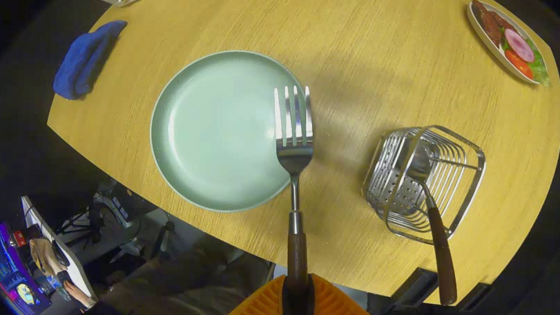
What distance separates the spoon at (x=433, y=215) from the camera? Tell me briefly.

Roughly 15.4 cm from the viewpoint.

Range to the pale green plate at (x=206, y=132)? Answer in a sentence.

It's roughly 27.1 cm from the lens.

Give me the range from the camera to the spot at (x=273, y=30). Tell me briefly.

Depth: 25.4 cm.

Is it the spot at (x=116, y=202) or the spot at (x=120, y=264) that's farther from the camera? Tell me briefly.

Farther: the spot at (x=120, y=264)

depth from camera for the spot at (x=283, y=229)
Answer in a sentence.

It's roughly 26.7 cm from the lens.

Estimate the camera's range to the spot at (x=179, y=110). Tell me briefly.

About 27.1 cm from the camera.

